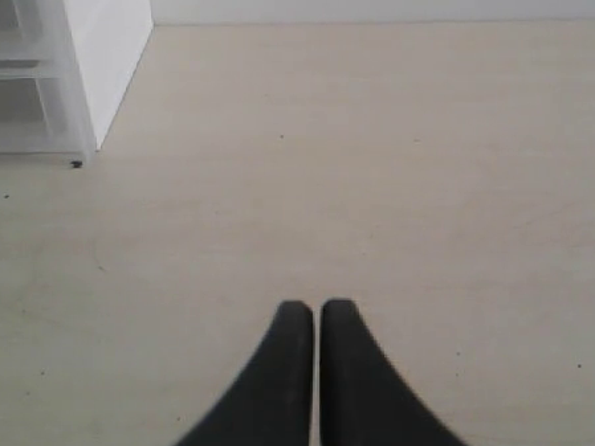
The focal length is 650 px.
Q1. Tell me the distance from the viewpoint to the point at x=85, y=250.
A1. about 40.1 centimetres

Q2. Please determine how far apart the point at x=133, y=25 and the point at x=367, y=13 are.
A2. about 23.2 centimetres

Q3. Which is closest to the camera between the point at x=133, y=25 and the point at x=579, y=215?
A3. the point at x=579, y=215

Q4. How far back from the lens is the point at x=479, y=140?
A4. about 48.7 centimetres

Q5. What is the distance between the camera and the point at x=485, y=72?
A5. about 57.3 centimetres

